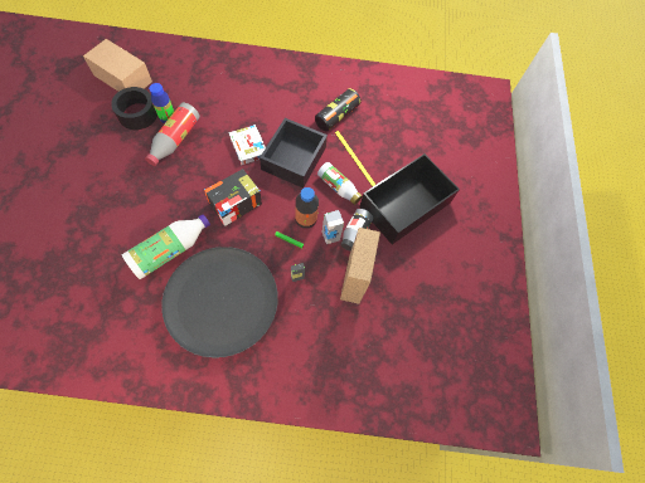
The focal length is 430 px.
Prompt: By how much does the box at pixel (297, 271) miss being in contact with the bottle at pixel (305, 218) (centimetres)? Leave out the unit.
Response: 12

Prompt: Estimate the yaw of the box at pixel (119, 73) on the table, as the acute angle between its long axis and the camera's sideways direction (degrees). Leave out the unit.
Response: 35

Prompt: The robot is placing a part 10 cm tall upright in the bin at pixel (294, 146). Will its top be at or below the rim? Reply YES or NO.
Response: NO.

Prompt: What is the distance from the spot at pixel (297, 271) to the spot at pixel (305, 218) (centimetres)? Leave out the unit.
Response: 14

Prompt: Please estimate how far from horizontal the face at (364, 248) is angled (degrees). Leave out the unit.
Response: 0

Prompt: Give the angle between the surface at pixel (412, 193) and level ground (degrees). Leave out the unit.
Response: 0

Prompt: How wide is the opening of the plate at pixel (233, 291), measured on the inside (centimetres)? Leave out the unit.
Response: 25

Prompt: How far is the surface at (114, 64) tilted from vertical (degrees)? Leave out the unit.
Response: 89

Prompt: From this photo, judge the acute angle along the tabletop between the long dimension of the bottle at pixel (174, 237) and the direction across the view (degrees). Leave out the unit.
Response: 39

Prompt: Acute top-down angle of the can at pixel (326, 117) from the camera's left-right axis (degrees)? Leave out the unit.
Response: 47

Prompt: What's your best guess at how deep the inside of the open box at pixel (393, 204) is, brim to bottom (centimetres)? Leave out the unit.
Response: 7

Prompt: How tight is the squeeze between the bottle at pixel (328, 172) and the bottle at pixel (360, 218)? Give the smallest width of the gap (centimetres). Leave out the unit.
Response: 2

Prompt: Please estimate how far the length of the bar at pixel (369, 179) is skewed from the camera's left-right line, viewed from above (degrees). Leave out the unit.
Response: 60

